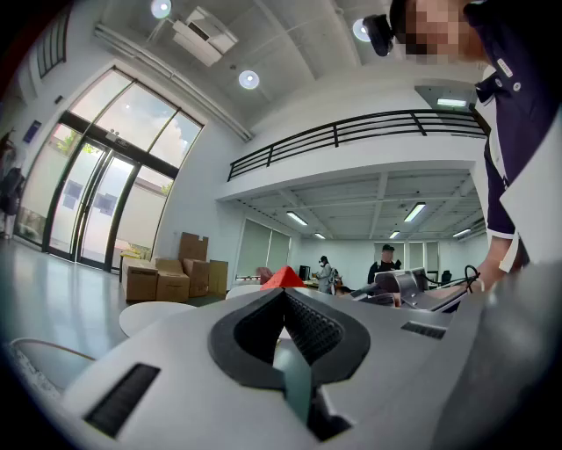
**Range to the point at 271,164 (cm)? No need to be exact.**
approx. 286 centimetres

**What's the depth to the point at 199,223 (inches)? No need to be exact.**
approx. 119 inches

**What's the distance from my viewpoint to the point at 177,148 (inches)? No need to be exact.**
approx. 103 inches

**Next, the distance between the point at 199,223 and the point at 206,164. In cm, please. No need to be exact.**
approx. 160 centimetres

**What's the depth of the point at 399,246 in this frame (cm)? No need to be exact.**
approx. 536 centimetres

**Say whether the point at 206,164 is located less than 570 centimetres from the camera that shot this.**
yes

